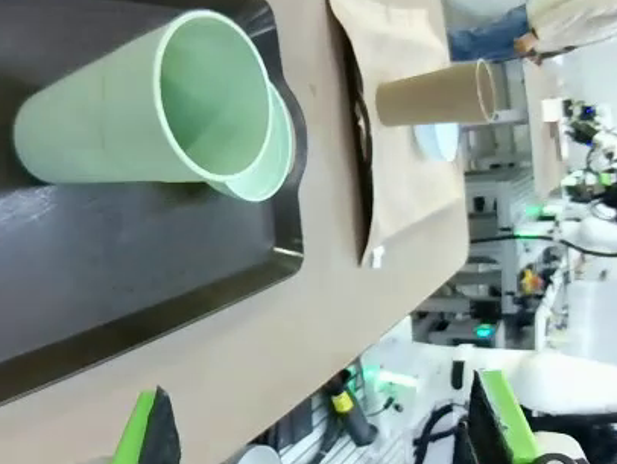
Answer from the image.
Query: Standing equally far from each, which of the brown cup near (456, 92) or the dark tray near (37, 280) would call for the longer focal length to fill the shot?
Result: The brown cup
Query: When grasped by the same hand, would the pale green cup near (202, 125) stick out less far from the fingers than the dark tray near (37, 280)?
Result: Yes
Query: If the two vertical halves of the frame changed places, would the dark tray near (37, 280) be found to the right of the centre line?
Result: Yes
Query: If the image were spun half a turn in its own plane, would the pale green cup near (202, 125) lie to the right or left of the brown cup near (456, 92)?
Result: Right
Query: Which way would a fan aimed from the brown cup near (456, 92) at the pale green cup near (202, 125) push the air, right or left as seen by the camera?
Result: Left
